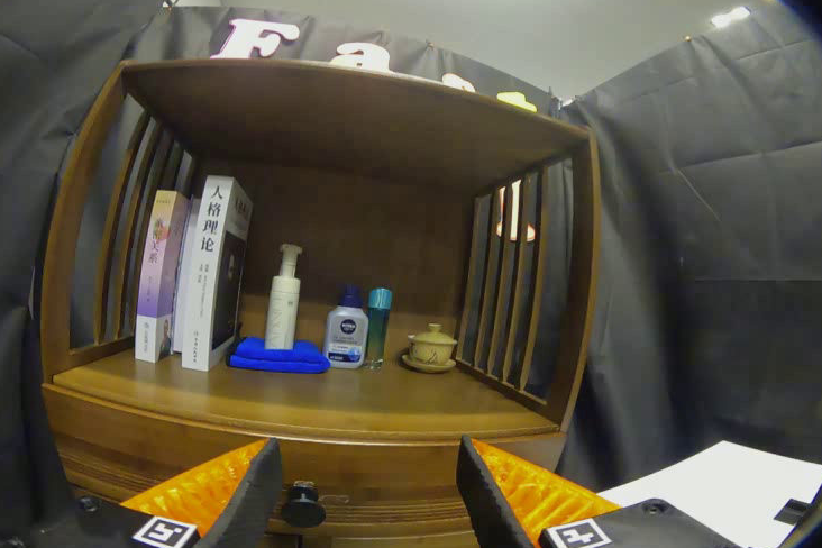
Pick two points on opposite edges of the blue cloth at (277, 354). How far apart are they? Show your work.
Actual size ≈ 12.8 cm
Edge pixels: (233, 352), (327, 358)
Apparent size = sqrt((327 - 233)^2 + (358 - 352)^2) = 94 px
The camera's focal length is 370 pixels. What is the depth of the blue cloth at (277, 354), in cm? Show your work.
Depth = focal length * actual size / apparent size = 370 * 12.8 / 94 = 50.4 cm
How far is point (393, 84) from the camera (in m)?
0.324
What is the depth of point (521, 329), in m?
0.487
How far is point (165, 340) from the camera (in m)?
0.419
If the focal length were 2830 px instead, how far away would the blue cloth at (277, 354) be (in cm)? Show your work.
Depth = focal length * actual size / apparent size = 2830 * 12.8 / 94 = 385.4 cm
